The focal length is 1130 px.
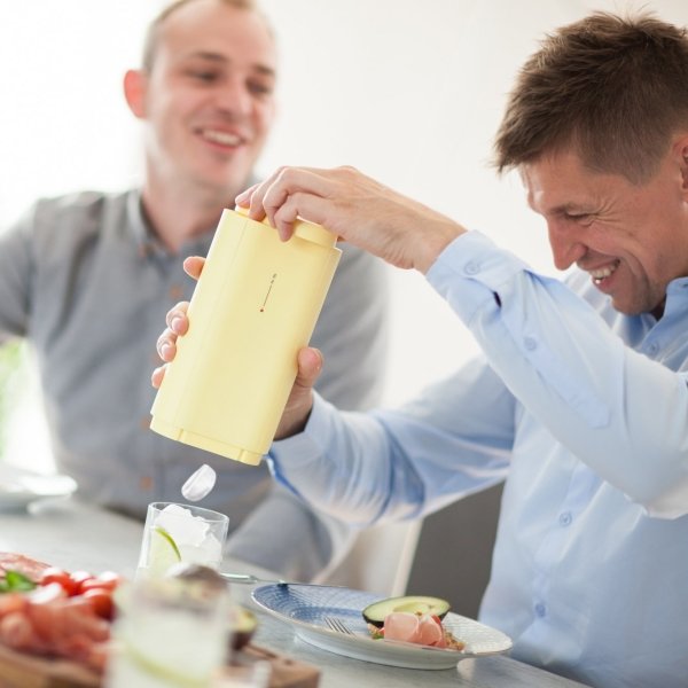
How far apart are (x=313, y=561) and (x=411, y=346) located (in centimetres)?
88

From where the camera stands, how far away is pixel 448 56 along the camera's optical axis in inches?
117

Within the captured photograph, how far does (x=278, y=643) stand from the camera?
119 centimetres

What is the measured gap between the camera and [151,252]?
2484 millimetres

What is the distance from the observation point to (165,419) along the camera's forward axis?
124cm

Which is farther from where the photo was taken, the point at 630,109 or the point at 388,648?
the point at 630,109

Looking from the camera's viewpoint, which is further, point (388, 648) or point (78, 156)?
point (78, 156)

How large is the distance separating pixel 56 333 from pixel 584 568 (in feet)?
4.70

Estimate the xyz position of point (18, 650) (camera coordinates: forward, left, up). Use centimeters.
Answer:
(76, 22, -21)

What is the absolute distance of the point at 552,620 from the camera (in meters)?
1.56

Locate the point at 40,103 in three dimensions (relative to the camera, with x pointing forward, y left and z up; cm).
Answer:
(377, 101, 80)

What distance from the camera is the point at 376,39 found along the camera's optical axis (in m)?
3.08

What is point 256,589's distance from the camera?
4.24ft

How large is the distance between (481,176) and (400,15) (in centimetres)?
52

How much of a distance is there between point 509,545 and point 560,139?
1.97ft

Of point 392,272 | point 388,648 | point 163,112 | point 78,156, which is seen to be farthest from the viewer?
point 78,156

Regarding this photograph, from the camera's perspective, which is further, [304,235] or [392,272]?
[392,272]

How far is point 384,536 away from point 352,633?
168 centimetres

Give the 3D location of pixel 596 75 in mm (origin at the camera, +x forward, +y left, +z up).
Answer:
(1500, -336, 357)

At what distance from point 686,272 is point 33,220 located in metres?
1.53

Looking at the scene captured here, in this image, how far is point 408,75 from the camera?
9.94 feet

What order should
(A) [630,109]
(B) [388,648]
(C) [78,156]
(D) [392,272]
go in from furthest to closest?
(C) [78,156] > (D) [392,272] > (A) [630,109] > (B) [388,648]

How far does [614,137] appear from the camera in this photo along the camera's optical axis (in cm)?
150
